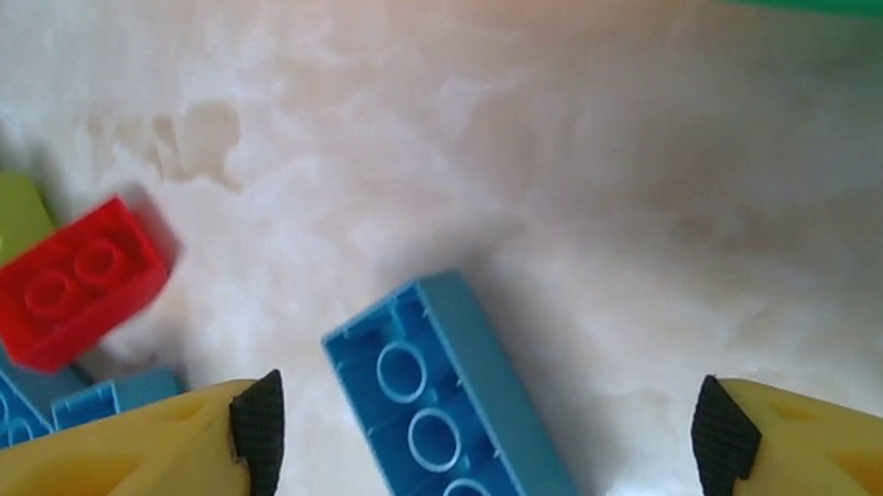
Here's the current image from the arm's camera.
A pointer held at the blue brick located at (7, 399) should indicate the blue lego located at (480, 482). Which way in the image does it aim horizontally, left or right?
A. right
B. left
A
After rotating the photo 90 degrees clockwise, is the blue lego located at (480, 482) higher or lower than the blue brick located at (7, 399)?
A. lower
B. higher
A
If depth is the z coordinate along the optical axis, pointing away from the lens, is the depth of the small red plastic brick located at (58, 299) higher than that of the blue lego located at (480, 482)?
A. yes
B. no
A
In top-left-origin pixel coordinates, would checking whether the y of the blue brick located at (7, 399) exceeds the y of the small red plastic brick located at (58, 299) return true?
A. no
B. yes
B
Picture a shutter sliding down over the image from the top. Which gets covered first: the blue lego located at (480, 482) or the small red plastic brick located at (58, 299)?
A. the small red plastic brick
B. the blue lego
A
